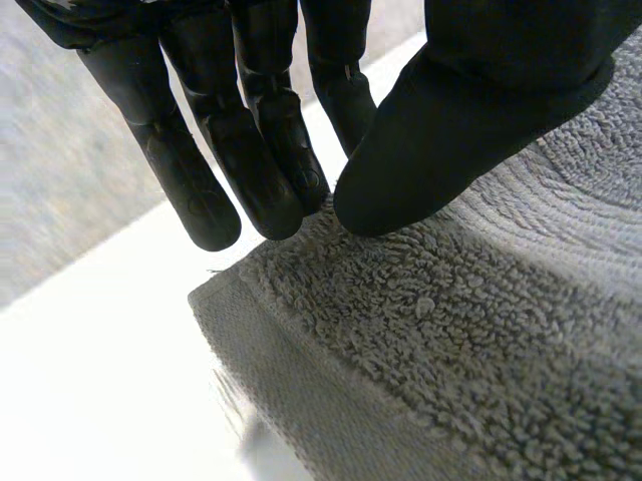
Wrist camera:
[request] Tell me the distance from the camera to point (91, 253).
[reply] ~48.5 centimetres
[request] Tell me the distance from the camera to point (36, 227).
[reply] ~45.9 centimetres
[request] Tell me the distance from the camera to point (40, 149).
[reply] ~44.2 centimetres
[request] Tell me the distance from the camera to point (62, 140).
[reply] ~45.0 centimetres
[request] Tell me the distance from the camera to point (98, 181).
[reply] ~47.9 centimetres
[request] Tell me the distance from the camera to point (129, 138).
[reply] ~48.3 centimetres
[request] What's the spatial distance between point (40, 149) and point (36, 227)?
[reply] ~9.1 centimetres
